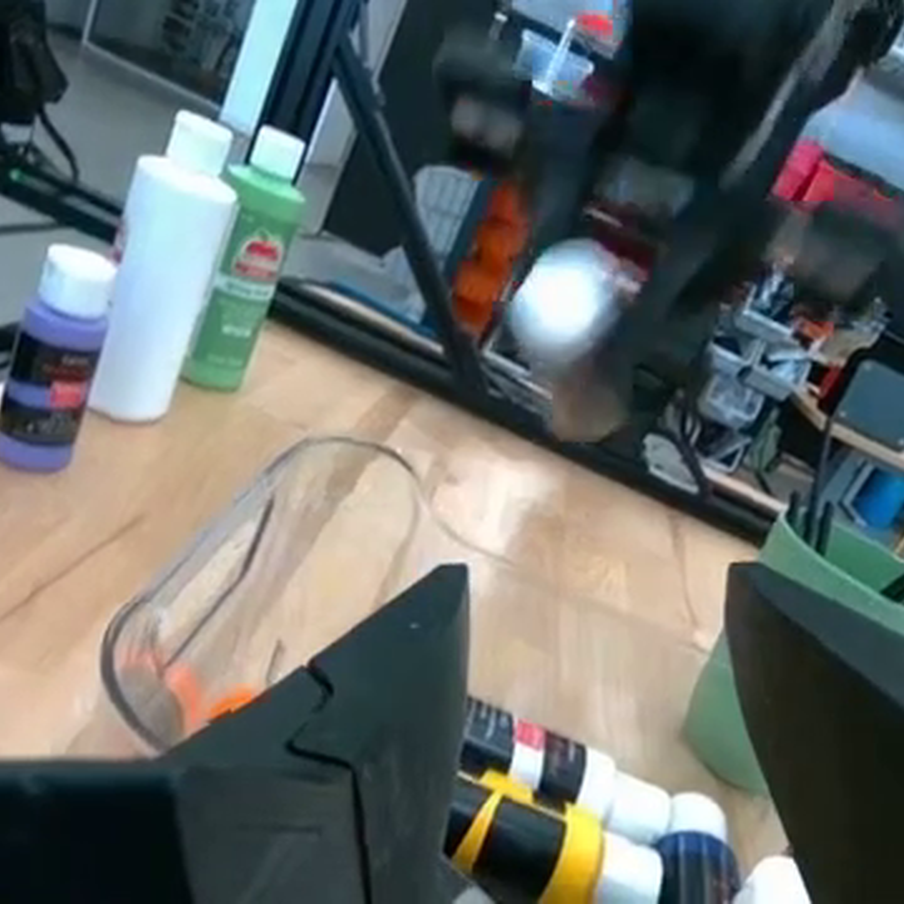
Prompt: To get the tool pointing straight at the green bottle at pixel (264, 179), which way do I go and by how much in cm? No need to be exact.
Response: left 16 cm, up 4 cm

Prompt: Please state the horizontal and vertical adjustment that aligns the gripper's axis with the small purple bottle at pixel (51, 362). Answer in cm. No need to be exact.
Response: left 21 cm, down 3 cm

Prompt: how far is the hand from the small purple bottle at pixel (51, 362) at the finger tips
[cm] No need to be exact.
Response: 32 cm

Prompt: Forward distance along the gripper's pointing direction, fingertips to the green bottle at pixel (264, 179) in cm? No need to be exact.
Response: 41 cm

